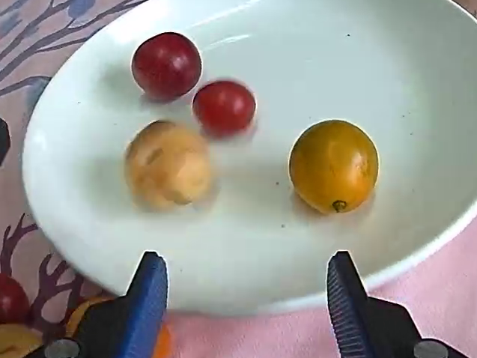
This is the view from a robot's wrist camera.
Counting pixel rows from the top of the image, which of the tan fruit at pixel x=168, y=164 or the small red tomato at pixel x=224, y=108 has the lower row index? The small red tomato
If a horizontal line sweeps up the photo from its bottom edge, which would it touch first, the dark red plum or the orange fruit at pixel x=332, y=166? The orange fruit
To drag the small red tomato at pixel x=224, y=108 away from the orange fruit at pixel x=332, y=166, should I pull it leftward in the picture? Yes
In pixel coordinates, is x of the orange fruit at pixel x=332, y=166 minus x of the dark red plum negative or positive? Positive
